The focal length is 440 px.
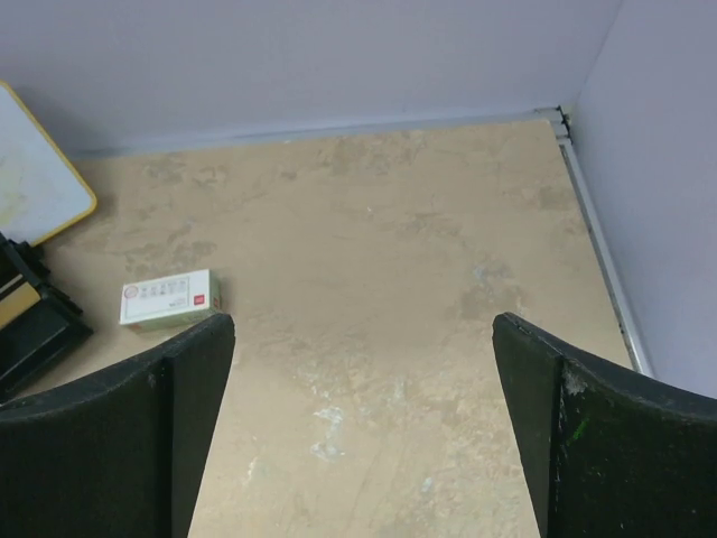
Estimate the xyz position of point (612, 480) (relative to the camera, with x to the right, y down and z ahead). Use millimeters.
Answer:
(44, 37, 78)

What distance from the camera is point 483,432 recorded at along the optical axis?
0.476m

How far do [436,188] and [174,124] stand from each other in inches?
16.38

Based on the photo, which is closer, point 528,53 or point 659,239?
point 659,239

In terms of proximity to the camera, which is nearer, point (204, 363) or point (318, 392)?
point (204, 363)

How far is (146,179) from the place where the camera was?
66.7 centimetres

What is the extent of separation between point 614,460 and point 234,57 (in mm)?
637

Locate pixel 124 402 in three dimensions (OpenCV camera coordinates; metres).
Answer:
(-0.046, 0.024, 0.082)

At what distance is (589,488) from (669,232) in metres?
0.467

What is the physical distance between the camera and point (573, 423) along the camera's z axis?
93mm

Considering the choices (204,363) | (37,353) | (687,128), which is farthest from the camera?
(37,353)

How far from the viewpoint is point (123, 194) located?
0.657 metres

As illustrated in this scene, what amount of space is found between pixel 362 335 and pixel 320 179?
0.811 feet

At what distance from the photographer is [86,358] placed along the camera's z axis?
544 mm

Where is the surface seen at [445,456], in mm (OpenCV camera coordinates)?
(85, 194, 468)

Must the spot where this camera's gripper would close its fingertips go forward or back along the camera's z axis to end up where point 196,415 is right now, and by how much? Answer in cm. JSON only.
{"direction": "back", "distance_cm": 3.3}

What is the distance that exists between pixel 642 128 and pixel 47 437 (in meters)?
0.592

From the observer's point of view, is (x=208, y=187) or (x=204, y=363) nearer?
(x=204, y=363)

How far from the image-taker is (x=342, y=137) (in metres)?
0.681

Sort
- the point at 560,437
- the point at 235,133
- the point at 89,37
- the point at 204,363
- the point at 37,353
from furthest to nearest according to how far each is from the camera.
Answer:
the point at 235,133
the point at 89,37
the point at 37,353
the point at 204,363
the point at 560,437

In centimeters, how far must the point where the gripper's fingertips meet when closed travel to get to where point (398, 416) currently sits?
37.1

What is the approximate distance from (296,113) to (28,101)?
38.4 cm

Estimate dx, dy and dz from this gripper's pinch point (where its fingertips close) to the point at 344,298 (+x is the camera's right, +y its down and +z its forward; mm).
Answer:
(-26, 14, 409)

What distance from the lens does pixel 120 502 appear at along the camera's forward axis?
0.266 feet

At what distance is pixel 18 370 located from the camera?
19.66 inches

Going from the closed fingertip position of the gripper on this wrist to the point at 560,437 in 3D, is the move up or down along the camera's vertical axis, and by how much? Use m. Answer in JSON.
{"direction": "down", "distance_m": 0.021}

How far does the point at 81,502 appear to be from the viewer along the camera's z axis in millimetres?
71
